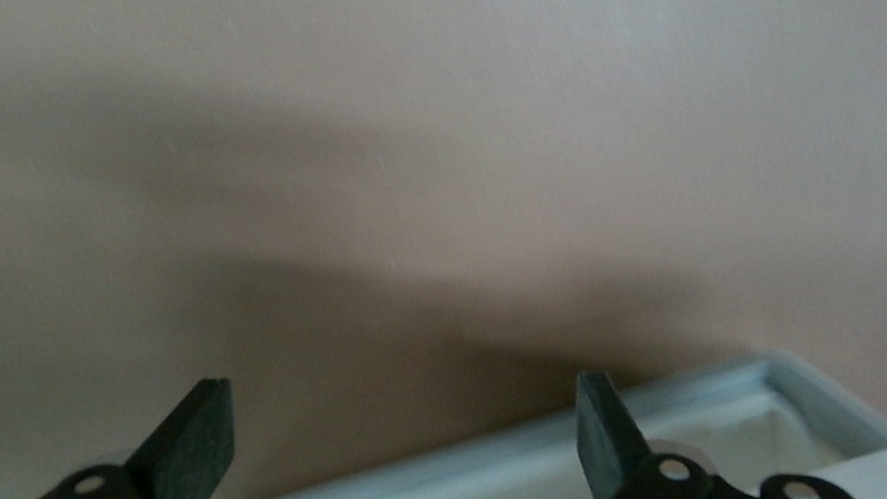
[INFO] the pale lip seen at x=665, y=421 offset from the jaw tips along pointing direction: 8.1 centimetres
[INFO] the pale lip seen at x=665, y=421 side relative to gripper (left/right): right
